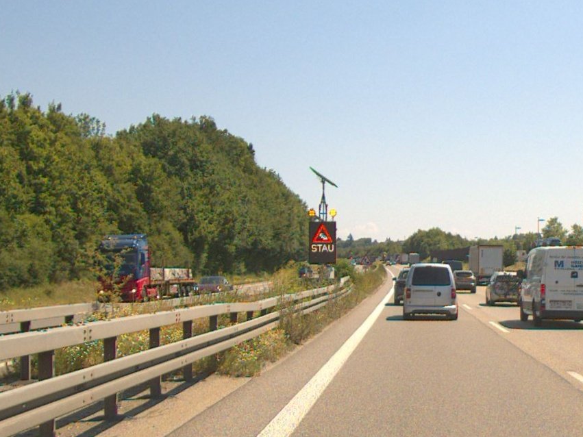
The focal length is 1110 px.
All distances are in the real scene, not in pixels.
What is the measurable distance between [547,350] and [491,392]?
786cm

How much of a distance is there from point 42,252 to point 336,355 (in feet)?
211

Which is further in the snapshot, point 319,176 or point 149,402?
point 319,176

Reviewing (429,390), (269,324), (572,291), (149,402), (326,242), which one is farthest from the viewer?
(326,242)

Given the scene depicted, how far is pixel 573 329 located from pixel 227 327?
1332 centimetres

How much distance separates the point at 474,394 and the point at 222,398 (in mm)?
3129

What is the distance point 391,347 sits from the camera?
22.3m

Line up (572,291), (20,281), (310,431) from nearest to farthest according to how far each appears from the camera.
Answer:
(310,431)
(572,291)
(20,281)

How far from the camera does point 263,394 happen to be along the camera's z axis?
45.9 ft

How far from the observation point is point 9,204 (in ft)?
255

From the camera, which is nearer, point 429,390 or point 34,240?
point 429,390

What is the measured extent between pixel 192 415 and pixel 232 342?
5237 millimetres

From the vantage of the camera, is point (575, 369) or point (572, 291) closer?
point (575, 369)

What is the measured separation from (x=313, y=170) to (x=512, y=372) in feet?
131

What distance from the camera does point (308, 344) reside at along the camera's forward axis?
916 inches

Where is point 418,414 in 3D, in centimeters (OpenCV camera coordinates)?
(135, 201, 1178)

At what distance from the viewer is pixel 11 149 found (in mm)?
82414

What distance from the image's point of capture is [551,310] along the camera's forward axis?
30.1m

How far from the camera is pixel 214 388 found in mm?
14825

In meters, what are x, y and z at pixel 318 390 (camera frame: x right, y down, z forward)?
(0.35, 2.12, 14.40)

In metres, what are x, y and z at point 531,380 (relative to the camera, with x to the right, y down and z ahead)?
(3.40, 2.19, 15.37)

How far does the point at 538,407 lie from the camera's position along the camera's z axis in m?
12.3

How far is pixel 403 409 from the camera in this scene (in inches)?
484
